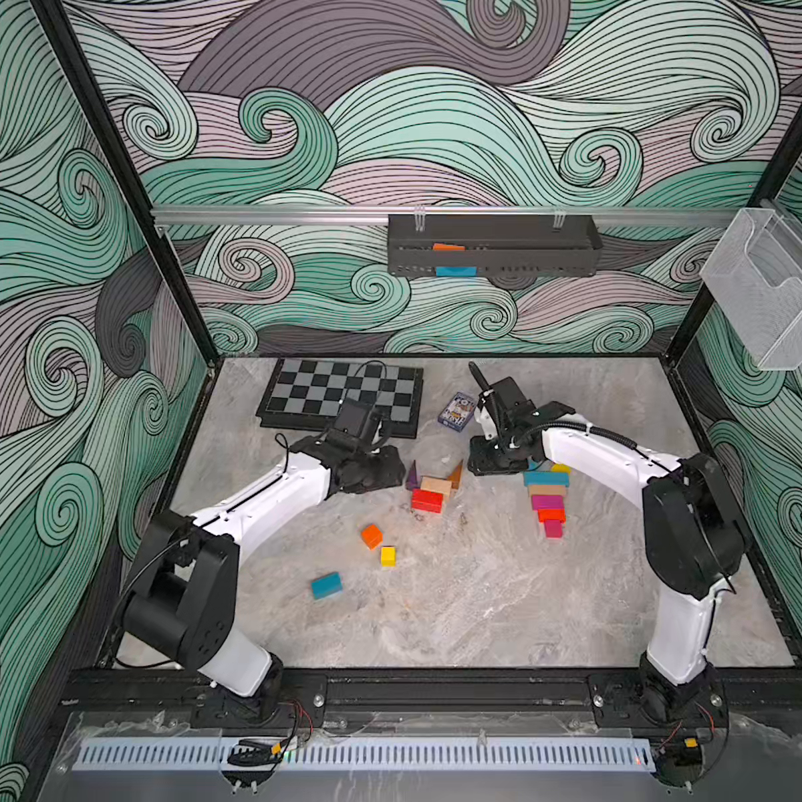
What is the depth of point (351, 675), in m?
0.782
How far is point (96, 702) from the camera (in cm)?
76.2
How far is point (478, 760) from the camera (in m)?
0.705
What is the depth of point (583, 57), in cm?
78.2
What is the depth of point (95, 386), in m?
0.840
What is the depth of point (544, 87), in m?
0.817
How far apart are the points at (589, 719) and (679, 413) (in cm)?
69.5
